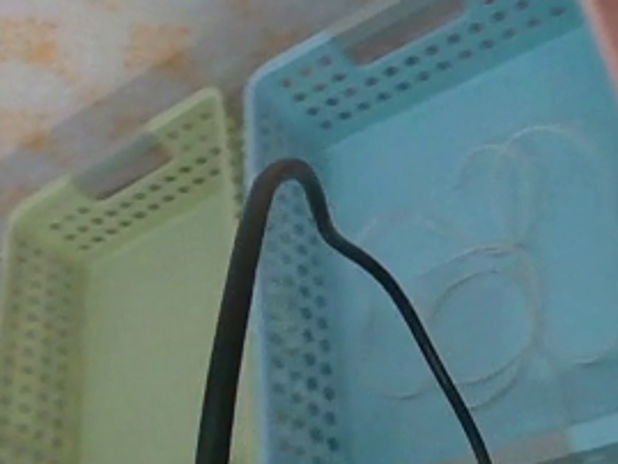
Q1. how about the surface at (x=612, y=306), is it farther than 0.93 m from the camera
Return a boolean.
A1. False

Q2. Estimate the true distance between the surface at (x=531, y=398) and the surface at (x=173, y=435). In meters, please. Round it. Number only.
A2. 0.24

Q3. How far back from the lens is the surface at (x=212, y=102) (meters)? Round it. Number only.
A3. 0.60

